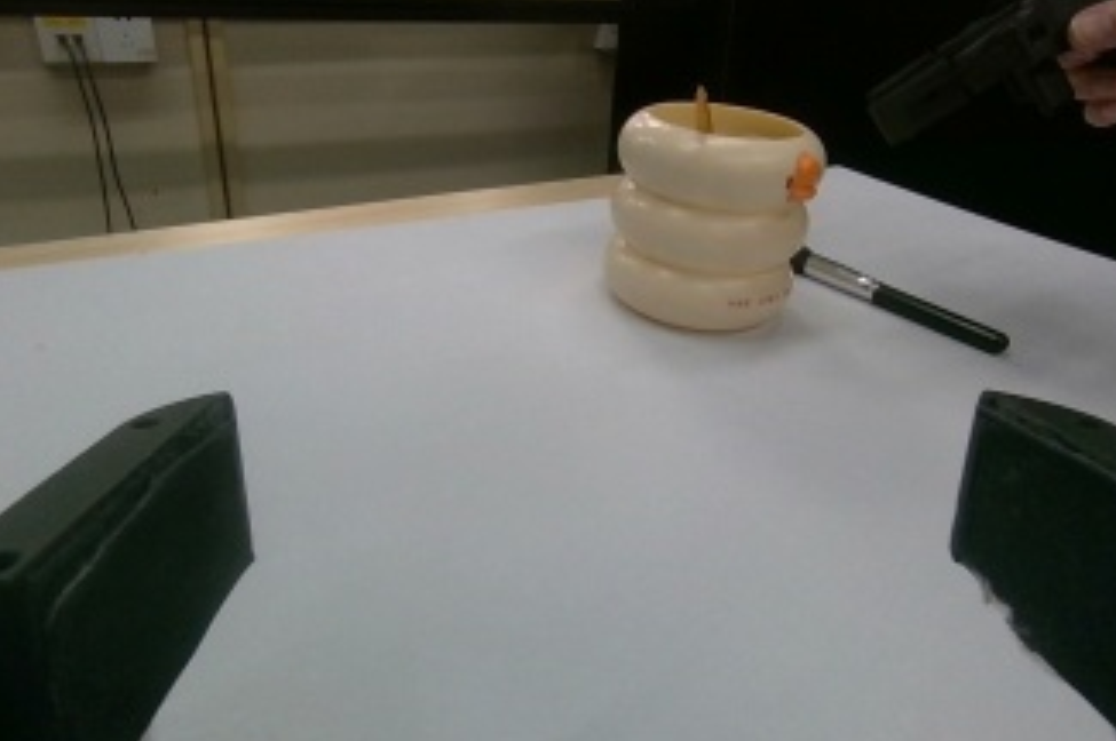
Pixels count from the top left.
the cream holder at 712,221 - width (metres):
0.10
camera depth of the cream holder at 712,221 (metres):
0.35
